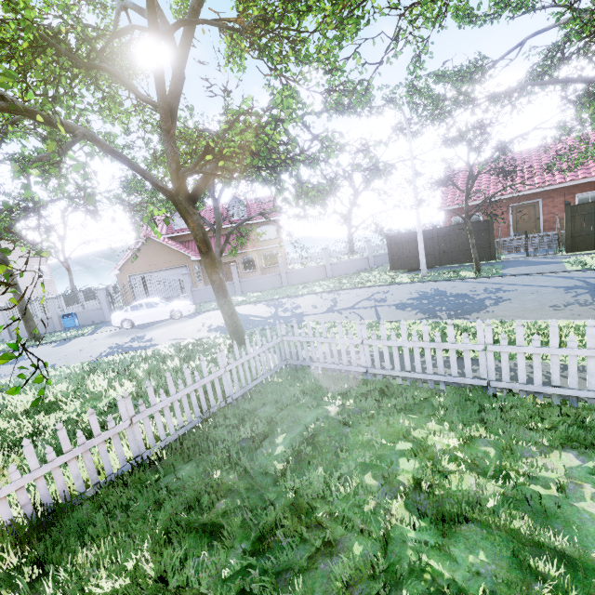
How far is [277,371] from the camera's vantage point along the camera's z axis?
6730 millimetres

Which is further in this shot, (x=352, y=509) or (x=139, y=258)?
(x=139, y=258)

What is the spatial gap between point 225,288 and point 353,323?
14.5 ft

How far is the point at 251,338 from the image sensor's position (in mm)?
10672

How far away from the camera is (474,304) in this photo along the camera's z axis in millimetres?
10016

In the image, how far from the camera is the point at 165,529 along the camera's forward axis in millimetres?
3088

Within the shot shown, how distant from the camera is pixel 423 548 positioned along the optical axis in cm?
251

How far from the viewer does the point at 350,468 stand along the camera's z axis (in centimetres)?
349

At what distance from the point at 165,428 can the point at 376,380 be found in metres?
3.87

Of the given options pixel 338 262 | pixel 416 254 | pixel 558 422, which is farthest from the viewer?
pixel 338 262

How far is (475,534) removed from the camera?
2557mm

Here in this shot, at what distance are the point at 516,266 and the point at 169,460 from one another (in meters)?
17.0

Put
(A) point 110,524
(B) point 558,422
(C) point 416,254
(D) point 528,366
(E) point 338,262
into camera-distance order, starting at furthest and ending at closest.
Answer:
(E) point 338,262, (C) point 416,254, (D) point 528,366, (B) point 558,422, (A) point 110,524

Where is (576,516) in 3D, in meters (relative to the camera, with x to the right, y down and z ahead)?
(2.41, 1.89, 2.56)

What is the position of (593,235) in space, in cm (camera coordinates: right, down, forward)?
(1450, -303, 1457)

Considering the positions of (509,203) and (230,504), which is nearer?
(230,504)

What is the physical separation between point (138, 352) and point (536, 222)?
81.1 feet

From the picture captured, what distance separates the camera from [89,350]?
1349cm

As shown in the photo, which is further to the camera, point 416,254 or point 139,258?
point 139,258

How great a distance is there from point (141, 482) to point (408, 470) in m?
3.40

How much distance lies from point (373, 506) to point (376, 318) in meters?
7.93

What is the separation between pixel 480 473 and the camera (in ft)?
9.98

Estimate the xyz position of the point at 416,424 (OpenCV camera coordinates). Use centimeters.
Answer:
(164, 174, 407)
